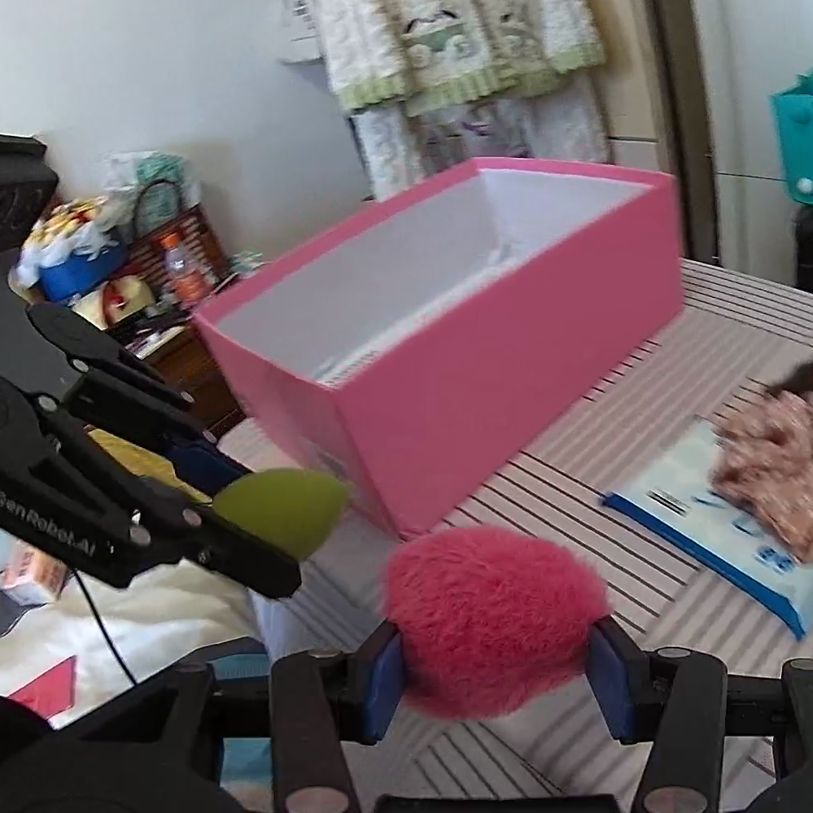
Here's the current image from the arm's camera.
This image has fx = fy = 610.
Q1. If a gripper meant to grasp the rightmost of the fluffy pink pom-pom or the sponge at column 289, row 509 in the image slipped onto the other one, which did it end up grasping?
[a] the sponge
[b] the fluffy pink pom-pom
A1. [a]

Q2. In a mirror-image copy of the picture, is the sponge farther right than the fluffy pink pom-pom?
[a] no
[b] yes
A2. [b]

Q3. If this photo were converted to a disparity image with closer points shown lighter, which would be lighter, the sponge or the fluffy pink pom-pom?
[a] the fluffy pink pom-pom
[b] the sponge
A3. [a]

Q4. Which of the fluffy pink pom-pom or the sponge could the wrist camera touch with a shorter straight move?
[a] the sponge
[b] the fluffy pink pom-pom
A4. [b]

